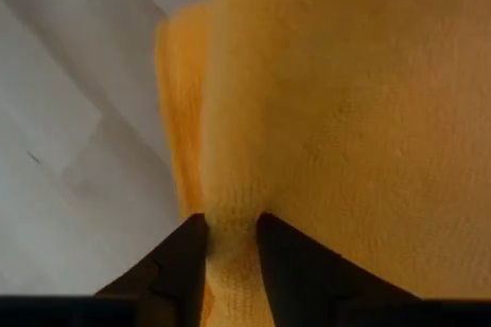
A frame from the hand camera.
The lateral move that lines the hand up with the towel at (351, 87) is 4 centimeters to the right.
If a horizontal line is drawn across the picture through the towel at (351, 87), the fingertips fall below it.
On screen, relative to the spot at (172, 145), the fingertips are lower.
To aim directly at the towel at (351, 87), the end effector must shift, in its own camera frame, up.
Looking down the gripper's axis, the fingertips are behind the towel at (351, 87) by 2 centimeters.
